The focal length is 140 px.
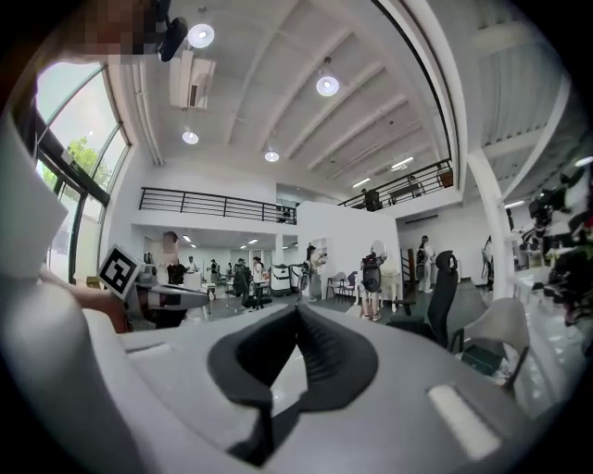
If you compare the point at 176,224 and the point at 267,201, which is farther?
the point at 267,201

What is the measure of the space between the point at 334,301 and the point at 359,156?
6625 mm

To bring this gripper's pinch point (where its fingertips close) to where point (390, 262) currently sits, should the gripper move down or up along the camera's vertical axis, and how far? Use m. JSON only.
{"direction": "down", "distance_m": 0.563}

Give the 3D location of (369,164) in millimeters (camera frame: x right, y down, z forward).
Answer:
(3964, -3947, 6685)

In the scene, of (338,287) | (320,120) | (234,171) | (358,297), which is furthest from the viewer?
(234,171)

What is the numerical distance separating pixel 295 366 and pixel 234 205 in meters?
5.437

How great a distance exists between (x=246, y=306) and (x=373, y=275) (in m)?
2.388

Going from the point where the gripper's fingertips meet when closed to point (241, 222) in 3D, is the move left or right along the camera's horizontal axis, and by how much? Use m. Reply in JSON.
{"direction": "left", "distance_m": 2.065}

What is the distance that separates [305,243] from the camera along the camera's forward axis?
18.236 feet

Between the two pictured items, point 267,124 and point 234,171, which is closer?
point 267,124

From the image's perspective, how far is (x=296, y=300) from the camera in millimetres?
4090

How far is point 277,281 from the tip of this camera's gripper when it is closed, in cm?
480.8

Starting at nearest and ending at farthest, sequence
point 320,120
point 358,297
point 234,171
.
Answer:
point 358,297, point 320,120, point 234,171

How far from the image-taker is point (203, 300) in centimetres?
19.9

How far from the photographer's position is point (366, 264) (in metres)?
2.302

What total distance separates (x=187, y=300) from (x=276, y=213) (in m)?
5.956

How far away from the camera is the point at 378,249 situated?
10.632 feet

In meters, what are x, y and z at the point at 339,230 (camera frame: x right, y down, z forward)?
(1.339, -0.188, 4.285)

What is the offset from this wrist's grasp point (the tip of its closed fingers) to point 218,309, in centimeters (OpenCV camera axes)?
(-202.7, 185.2, 297.3)

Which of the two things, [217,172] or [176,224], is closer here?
[176,224]

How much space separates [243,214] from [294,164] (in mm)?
3892

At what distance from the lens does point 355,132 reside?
472.9cm

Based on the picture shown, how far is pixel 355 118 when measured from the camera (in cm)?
426.7

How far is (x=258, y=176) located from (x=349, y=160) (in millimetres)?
4718

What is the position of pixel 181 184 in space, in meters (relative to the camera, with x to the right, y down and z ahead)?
(-4.315, -1.915, 4.146)

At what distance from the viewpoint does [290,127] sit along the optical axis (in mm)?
4855

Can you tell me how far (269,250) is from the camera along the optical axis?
717.5cm
